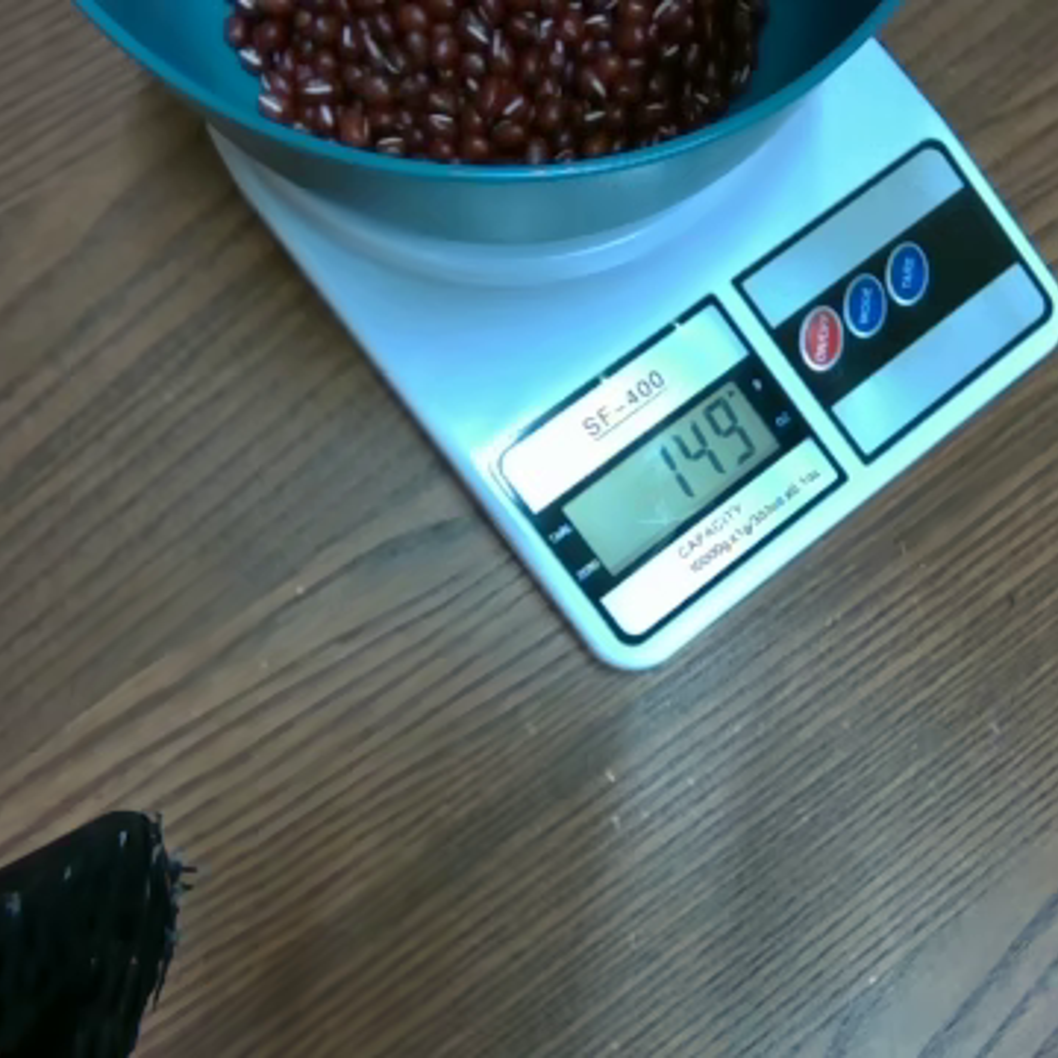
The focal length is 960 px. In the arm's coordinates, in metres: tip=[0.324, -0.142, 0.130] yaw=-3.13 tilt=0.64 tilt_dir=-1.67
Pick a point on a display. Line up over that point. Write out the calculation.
Display: at (703, 454)
Where the gripper would land: (586, 770)
Offset right in the image ≈ 0.026 m
Offset up in the image ≈ 0.075 m
Image right, in the arm's axes = (cos(yaw), sin(yaw)) = (cos(-3.13), sin(-3.13)) = (-1.000, -0.012)
Image up, in the arm's axes = (-sin(yaw), cos(yaw)) = (0.012, -1.000)
Move = offset right · image right + offset up · image up = 0.026 · (-1.000, -0.012) + 0.075 · (0.012, -1.000) = (-0.025, -0.075) m
Goal = tip + move = (0.324, -0.142) + (-0.025, -0.075) = (0.299, -0.217) m
Length of the move = √((-0.025)² + (-0.075)²) = 0.079 m
Lined up before moving (within 0.02 m)? 0.079 ≥ 0.02, so no
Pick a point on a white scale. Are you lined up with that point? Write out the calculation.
White scale: at (677, 380)
Where the gripper would land: (586, 770)
Offset right in the image ≈ 0.019 m
Offset up in the image ≈ 0.092 m
Image right, in the arm's axes = (cos(yaw), sin(yaw)) = (cos(-3.13), sin(-3.13)) = (-1.000, -0.012)
Image up, in the arm's axes = (-sin(yaw), cos(yaw)) = (0.012, -1.000)
Move = offset right · image right + offset up · image up = 0.019 · (-1.000, -0.012) + 0.092 · (0.012, -1.000) = (-0.018, -0.092) m
Goal = tip + move = (0.324, -0.142) + (-0.018, -0.092) = (0.306, -0.234) m
Length of the move = √((-0.018)² + (-0.092)²) = 0.094 m
Lined up (within 0.02 m)? 0.094 ≥ 0.02, so no
